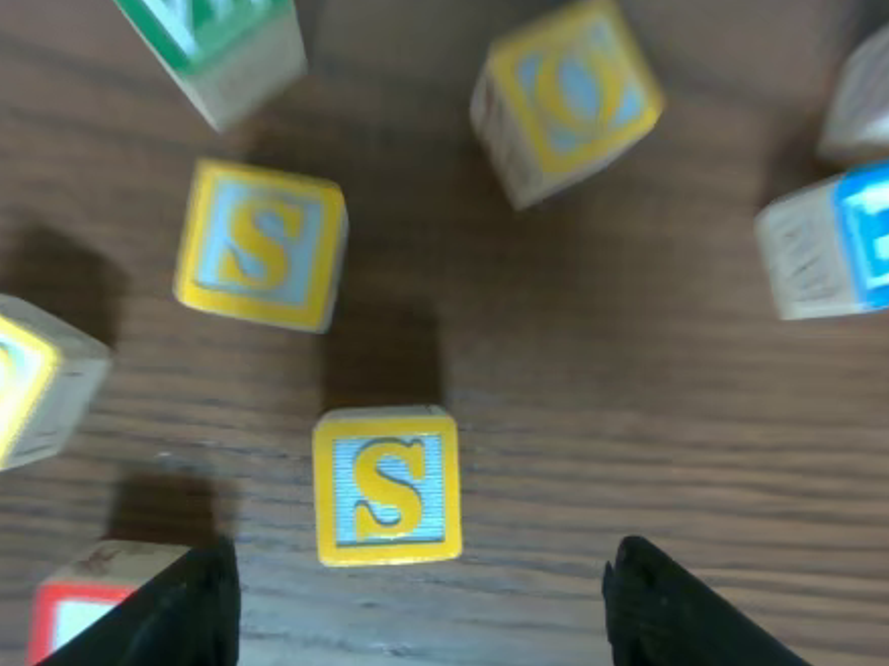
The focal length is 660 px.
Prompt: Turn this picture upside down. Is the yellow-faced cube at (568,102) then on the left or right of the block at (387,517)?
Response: left

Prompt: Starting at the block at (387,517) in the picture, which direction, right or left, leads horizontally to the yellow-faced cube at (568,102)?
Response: right

